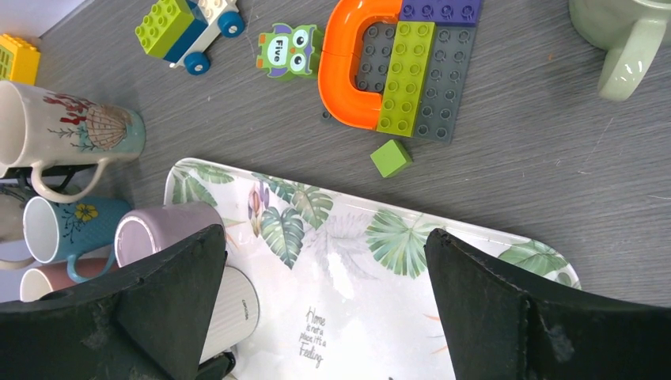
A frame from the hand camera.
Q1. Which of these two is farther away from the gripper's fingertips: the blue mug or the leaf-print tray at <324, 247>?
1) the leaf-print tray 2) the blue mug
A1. 2)

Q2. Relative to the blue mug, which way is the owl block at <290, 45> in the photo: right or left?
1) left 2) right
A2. 2)

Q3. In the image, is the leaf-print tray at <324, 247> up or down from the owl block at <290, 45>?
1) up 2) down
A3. 2)

